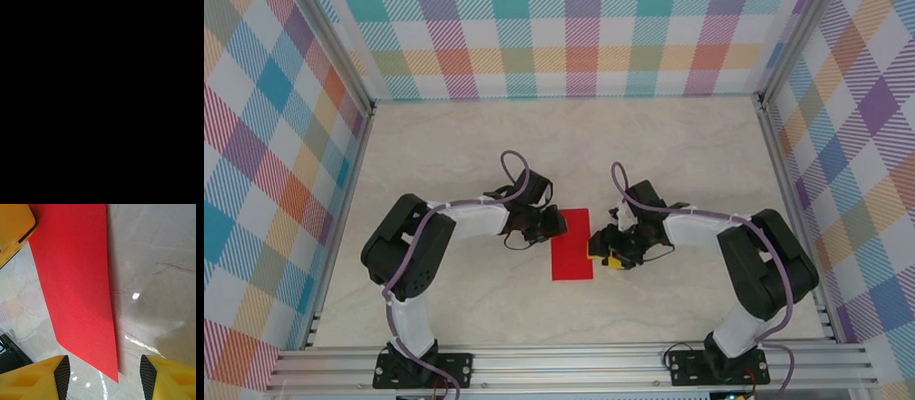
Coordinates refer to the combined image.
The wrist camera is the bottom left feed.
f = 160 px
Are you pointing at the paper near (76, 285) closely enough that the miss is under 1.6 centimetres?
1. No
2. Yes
1. No
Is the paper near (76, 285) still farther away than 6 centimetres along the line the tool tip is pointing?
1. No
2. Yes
1. No
